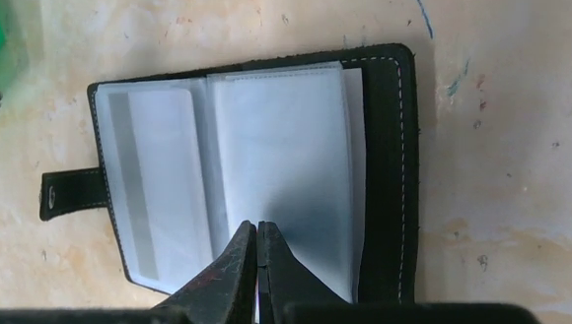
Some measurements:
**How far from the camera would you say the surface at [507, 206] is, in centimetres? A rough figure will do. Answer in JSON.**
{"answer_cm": 12}

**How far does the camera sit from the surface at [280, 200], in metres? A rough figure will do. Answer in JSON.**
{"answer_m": 0.15}

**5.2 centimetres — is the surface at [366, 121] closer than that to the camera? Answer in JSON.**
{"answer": false}

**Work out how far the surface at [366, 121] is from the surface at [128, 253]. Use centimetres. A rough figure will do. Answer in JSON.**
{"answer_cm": 14}

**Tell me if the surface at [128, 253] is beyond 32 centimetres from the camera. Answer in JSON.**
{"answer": false}

